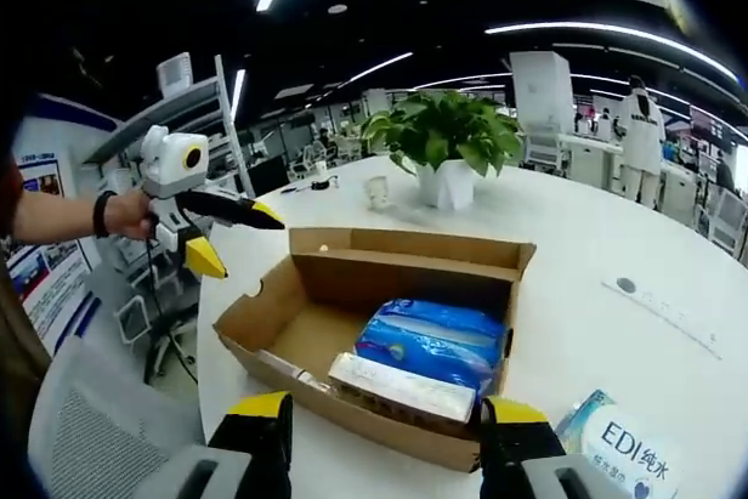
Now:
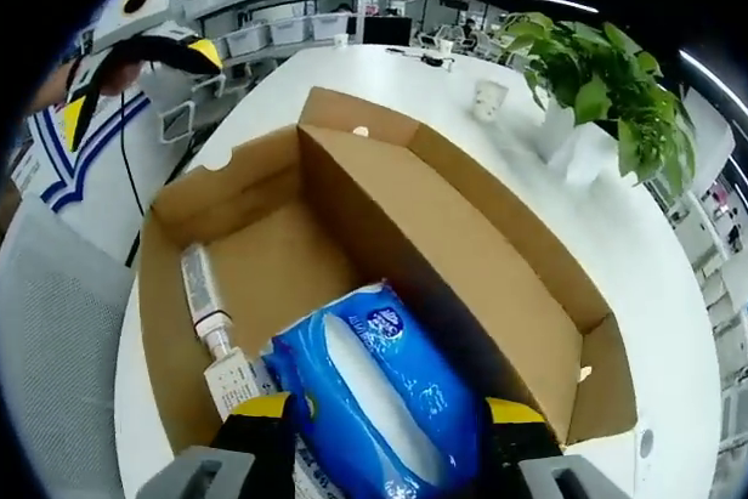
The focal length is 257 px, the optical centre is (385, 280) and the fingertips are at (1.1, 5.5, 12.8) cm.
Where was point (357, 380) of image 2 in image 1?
[411, 326]
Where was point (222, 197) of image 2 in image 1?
[267, 311]
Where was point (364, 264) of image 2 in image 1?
[373, 306]
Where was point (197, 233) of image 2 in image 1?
[257, 344]
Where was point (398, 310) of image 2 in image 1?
[407, 299]
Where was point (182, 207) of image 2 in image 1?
[243, 326]
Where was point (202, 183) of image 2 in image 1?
[251, 305]
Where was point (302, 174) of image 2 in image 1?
[305, 286]
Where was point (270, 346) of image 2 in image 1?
[353, 350]
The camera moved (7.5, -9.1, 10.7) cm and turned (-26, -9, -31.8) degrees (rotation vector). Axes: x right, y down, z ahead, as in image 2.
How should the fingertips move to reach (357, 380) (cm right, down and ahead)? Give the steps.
In image 1: (411, 326)
Lens distortion: small
With the camera's turn undone = (411, 326) rotated by (26, 9, 31.8) degrees = (455, 232)
Parallax in y = 232 - 380 = -148 px
Pixels from centre = 232 - 280 = -48 px
Depth = (focal length * move down - pixels from centre * move ahead) / parallax = (257 * (-9.1) - (-48) * 10.7) / (-148) = (-2338.7 - (-513.6)) / (-148) = -1825.1 / (-148) = 12.3 cm
Right of the camera: about -1.4 cm
Down from the camera: about 5.1 cm
Offset = (right, down, depth) - fingertips = (-1.4, 5.1, 12.3) - (1.1, 5.5, 12.8) = (-2.5, -0.4, -0.5) cm
Would the fingertips close on that exact spot? maybe
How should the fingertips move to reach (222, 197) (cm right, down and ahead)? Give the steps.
In image 1: (267, 311)
Lens distortion: too large to triangulate
Depth by eye: about 18.9 cm
Right of the camera: about -14.7 cm
Down from the camera: about -7.5 cm
Offset = (right, down, depth) - fingertips = (-14.7, -7.5, 18.9) - (1.1, 5.5, 12.8) = (-15.8, -13.0, 6.1) cm
Would the fingertips close on that exact spot? no
